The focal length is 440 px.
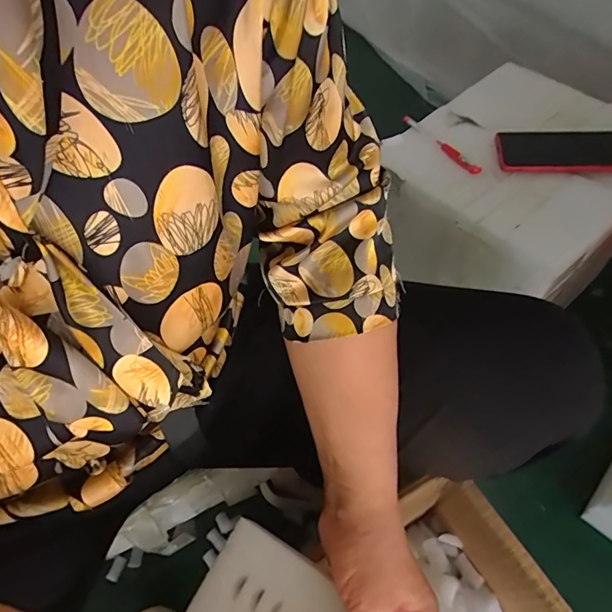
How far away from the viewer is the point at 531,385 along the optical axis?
366 mm

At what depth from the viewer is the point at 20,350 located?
184 millimetres

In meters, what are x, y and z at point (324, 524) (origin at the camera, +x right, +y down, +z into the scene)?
(0.013, 0.156, 0.316)

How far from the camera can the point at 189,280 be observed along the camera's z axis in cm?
23.0

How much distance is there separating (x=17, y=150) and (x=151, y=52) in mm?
62

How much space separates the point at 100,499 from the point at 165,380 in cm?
11.6

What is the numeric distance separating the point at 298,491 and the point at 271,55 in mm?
548

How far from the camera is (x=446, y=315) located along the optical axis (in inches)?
16.34

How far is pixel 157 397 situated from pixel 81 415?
3.7 cm

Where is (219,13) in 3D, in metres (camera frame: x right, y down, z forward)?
(-0.036, -0.120, 0.181)

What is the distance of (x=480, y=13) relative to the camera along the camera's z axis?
1.054m

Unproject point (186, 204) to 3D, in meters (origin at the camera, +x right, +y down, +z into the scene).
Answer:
(-0.056, -0.048, 0.207)

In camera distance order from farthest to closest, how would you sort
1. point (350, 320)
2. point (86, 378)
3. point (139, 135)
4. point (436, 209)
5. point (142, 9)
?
1. point (436, 209)
2. point (350, 320)
3. point (86, 378)
4. point (139, 135)
5. point (142, 9)

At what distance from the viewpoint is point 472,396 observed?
1.324 ft

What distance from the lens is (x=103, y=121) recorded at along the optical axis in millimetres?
175

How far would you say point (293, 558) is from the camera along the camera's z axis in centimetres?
31.1

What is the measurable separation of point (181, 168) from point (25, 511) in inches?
9.56

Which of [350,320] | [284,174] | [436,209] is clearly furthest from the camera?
[436,209]

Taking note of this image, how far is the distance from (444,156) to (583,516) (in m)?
0.540

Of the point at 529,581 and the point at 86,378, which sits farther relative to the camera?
the point at 529,581

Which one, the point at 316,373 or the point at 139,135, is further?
the point at 316,373

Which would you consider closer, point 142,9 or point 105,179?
point 142,9

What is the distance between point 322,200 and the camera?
0.278 metres
